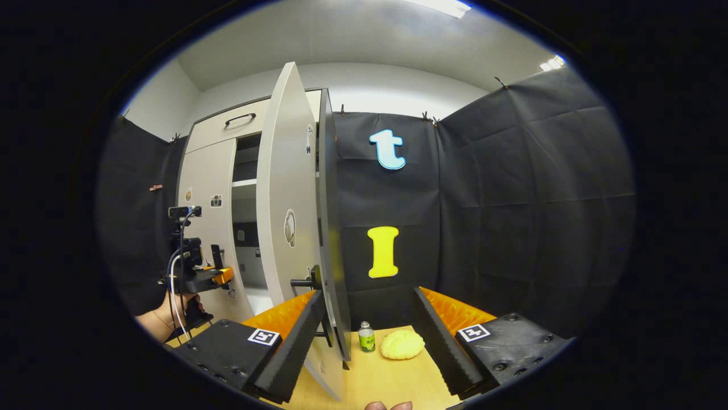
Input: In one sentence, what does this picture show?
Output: It shows a fisheye view past two black and orange gripper jaws towards an open cabinet, a wooden surface with a small container and a yellow object on it, and black fabric walls with two letter shapes.
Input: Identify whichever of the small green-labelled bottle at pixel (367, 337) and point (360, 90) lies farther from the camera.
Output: Point (360, 90).
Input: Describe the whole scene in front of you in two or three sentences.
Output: A light-coloured cabinet with dark handles stands on the left with one tall door swung open, and a person's hand is holding a gripper-like device beside it. Black fabric covers the walls, with a blue letter 't' and a yellow letter 'I' shape on it. Between the two jaws of my gripper, a small green-labelled container and a yellow, bumpy object sit on a light wooden surface.
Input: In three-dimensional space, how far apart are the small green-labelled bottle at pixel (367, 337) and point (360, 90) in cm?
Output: 135 cm.
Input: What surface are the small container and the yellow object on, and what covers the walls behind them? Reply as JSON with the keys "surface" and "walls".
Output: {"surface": "light wooden surface", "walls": "black fabric"}
